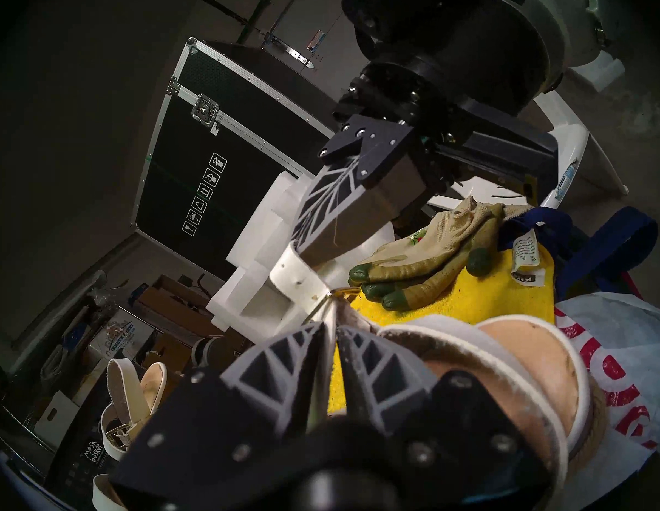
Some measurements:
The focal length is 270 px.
I wonder if pixel (183, 58) is further away from the camera than pixel (167, 289). Answer in JSON.
=> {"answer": false}
Determine whether pixel (153, 391) is positioned farther from the camera than pixel (212, 201). Answer in JSON.
=> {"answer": false}
Estimate depth: pixel (97, 352). Answer in centimetres. Answer in JSON.
=> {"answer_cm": 160.8}
What's the spatial distance between pixel (230, 148) and pixel (97, 352)? Answer in centimetres. Answer in JSON.
=> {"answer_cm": 175.1}
